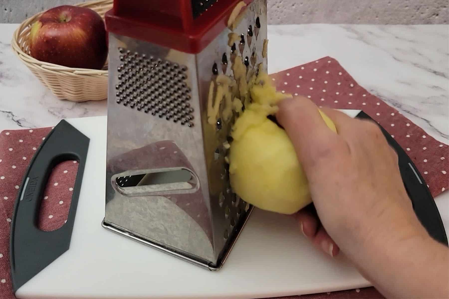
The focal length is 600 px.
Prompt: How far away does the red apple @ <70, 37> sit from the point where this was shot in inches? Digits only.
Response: 22.3

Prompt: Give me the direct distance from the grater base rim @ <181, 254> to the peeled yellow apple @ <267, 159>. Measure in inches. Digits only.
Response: 4.0

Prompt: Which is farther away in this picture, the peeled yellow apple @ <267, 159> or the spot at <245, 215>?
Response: spot at <245, 215>

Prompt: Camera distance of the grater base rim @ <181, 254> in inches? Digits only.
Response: 17.0

